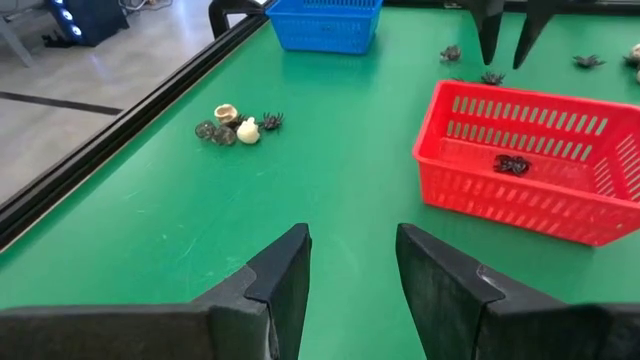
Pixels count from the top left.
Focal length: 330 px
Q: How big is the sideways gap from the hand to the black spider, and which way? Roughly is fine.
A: Seen from the wrist camera, the black spider is offset from the fingertips by 15 cm to the right.
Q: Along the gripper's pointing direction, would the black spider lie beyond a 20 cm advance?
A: no
